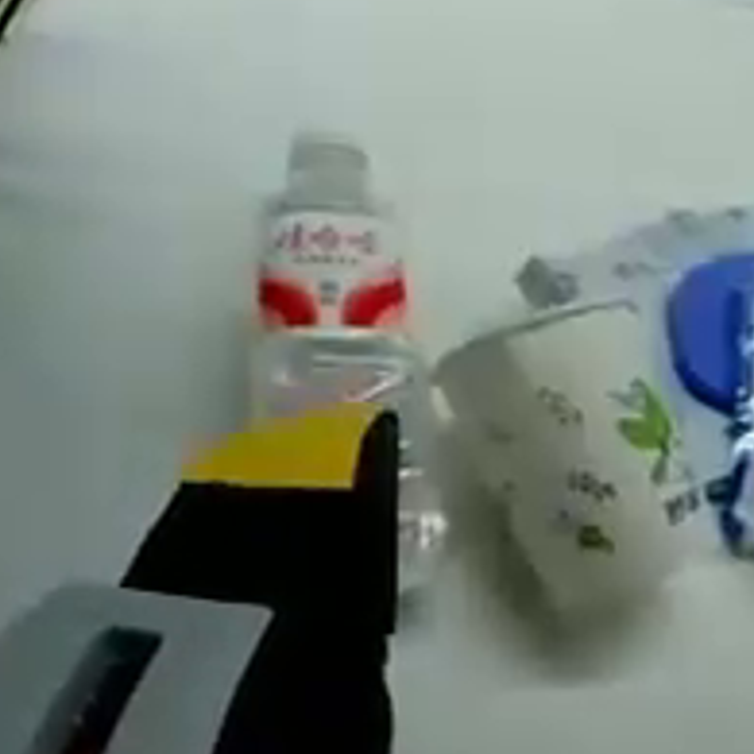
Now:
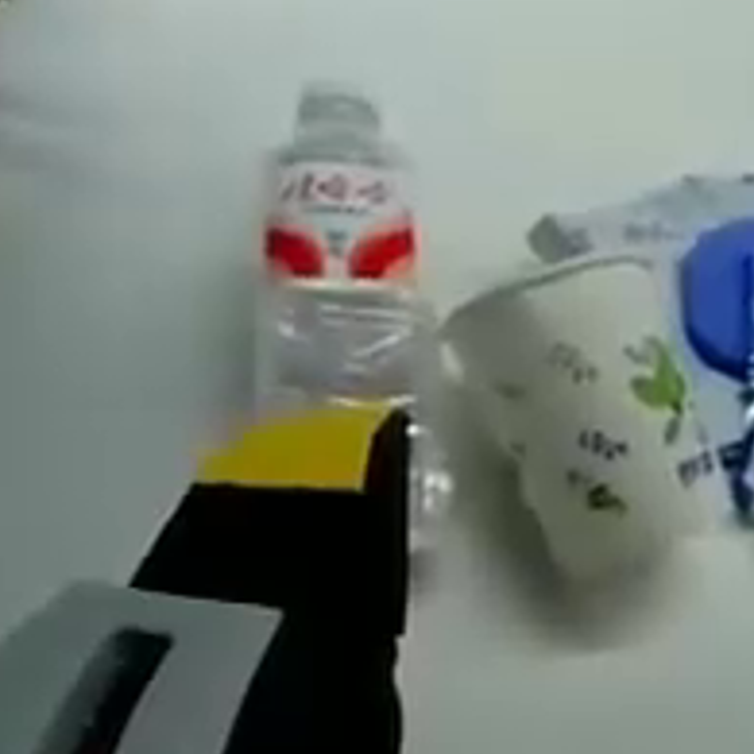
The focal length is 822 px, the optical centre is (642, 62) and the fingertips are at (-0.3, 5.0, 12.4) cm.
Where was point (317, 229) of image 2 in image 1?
[309, 279]
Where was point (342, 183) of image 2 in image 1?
[333, 234]
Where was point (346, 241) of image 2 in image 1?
[338, 291]
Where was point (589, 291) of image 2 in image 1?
[575, 337]
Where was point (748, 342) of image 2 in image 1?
[736, 376]
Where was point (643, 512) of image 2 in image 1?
[632, 550]
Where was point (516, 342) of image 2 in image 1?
[504, 388]
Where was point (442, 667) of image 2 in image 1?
[435, 701]
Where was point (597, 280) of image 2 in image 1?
[583, 325]
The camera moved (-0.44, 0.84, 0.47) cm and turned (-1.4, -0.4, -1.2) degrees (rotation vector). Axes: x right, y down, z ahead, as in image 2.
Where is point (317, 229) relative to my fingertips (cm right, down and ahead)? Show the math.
Same point in image 1: (309, 279)
Lens distortion: too large to triangulate
Estimated depth ≈ 22.1 cm
Right of the camera ≈ -9.4 cm
Down from the camera ≈ 4.8 cm
Offset = (right, down, depth) − fingertips = (-9.4, 4.8, 22.1) − (-0.3, 5.0, 12.4) = (-9.1, -0.2, 9.7) cm
Between the fingers? no
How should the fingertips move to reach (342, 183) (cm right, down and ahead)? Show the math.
Same point in image 1: (333, 234)
Lens distortion: too large to triangulate
Estimated depth ≈ 24.0 cm
Right of the camera ≈ -9.3 cm
Down from the camera ≈ 3.7 cm
Offset = (right, down, depth) − fingertips = (-9.3, 3.7, 24.0) − (-0.3, 5.0, 12.4) = (-9.0, -1.3, 11.6) cm
Between the fingers? no
